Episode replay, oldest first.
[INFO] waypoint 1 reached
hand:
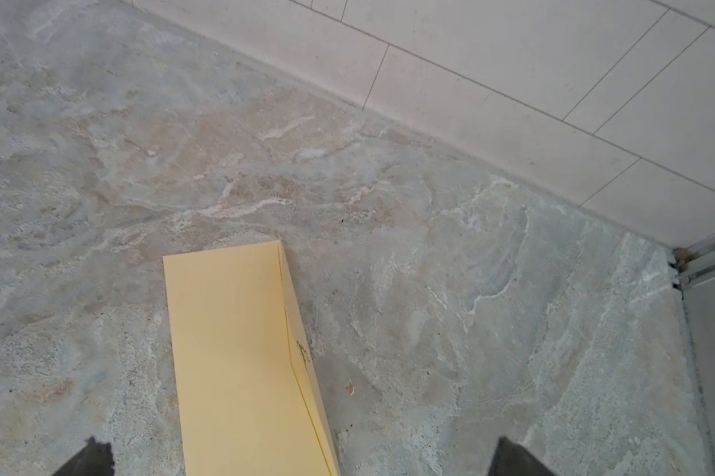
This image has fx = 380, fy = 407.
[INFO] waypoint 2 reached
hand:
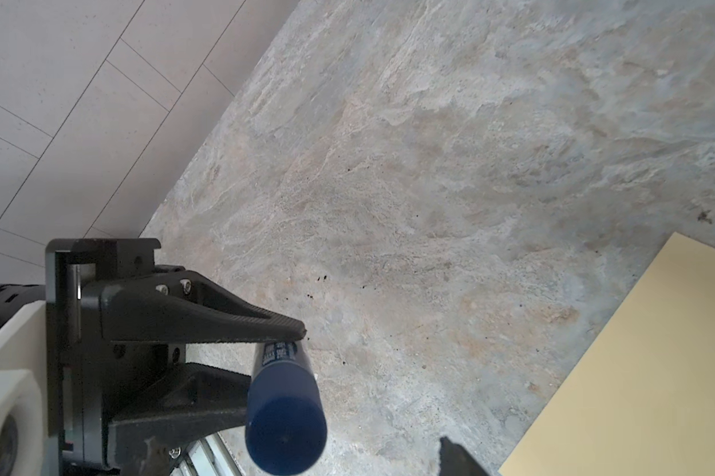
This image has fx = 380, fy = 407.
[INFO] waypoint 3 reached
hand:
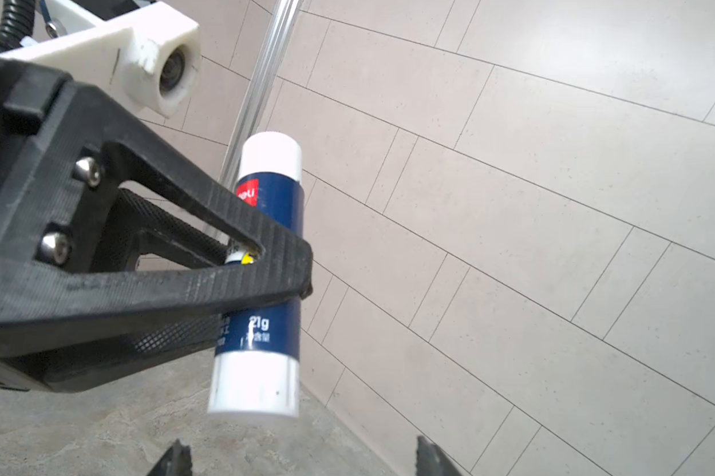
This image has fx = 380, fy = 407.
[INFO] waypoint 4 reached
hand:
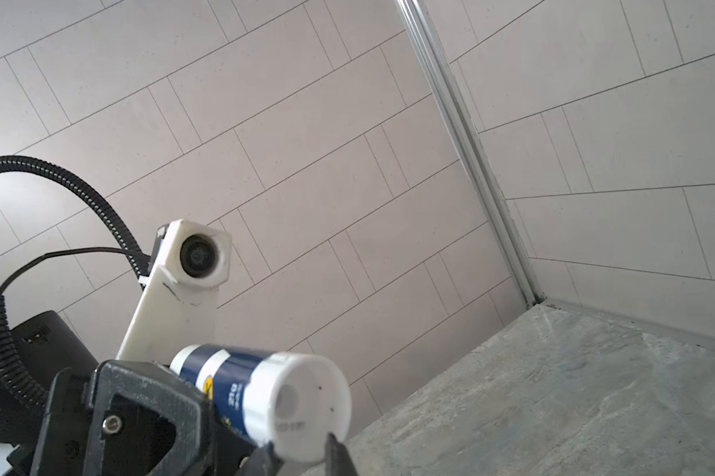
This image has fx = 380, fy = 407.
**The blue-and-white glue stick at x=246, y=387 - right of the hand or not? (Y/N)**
N

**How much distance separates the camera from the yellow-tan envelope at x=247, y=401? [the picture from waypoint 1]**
Somewhere near 0.304 m.

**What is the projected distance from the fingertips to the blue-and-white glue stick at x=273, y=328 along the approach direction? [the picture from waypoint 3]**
About 0.025 m, forward only.

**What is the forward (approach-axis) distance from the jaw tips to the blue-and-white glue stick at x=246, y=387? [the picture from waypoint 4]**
Around 0.020 m forward.

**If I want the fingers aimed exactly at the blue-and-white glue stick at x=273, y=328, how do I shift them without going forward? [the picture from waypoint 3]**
Needs 0.006 m to the left and 0.020 m up to point at the blue-and-white glue stick at x=273, y=328.

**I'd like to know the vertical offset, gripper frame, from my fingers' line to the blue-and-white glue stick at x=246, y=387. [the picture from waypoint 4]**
Offset is 0.005 m up.

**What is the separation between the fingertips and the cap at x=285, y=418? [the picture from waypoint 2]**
The gap is 0.022 m.

